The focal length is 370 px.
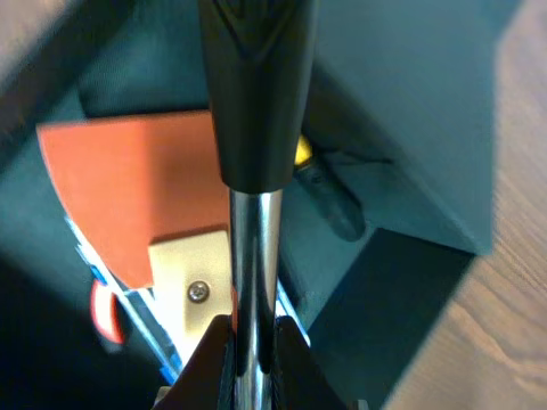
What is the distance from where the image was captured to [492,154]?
21.8 cm

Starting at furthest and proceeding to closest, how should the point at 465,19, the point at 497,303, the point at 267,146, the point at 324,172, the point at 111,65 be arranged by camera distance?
the point at 497,303 → the point at 465,19 → the point at 324,172 → the point at 111,65 → the point at 267,146

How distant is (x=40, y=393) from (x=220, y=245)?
124 mm

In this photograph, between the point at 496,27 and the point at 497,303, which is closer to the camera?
the point at 496,27

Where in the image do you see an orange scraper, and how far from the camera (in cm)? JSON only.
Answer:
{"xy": [136, 188], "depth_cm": 14.1}

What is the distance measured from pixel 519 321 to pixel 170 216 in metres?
0.341

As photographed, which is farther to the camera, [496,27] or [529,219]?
[529,219]

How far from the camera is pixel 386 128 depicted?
15.1cm

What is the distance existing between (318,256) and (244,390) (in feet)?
0.511

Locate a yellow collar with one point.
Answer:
(301, 154)

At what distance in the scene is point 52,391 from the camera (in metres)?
0.181

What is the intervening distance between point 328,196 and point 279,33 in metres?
0.156

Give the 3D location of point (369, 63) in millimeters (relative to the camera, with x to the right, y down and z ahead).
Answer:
(39, -58, 154)

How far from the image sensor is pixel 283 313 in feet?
0.665

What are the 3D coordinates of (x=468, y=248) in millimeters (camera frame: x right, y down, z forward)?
(95, 21, 183)

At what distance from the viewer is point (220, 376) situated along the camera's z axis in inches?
2.54

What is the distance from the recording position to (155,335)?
17.1cm

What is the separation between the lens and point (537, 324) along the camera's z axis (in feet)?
1.156

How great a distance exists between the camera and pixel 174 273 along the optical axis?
14.8 centimetres
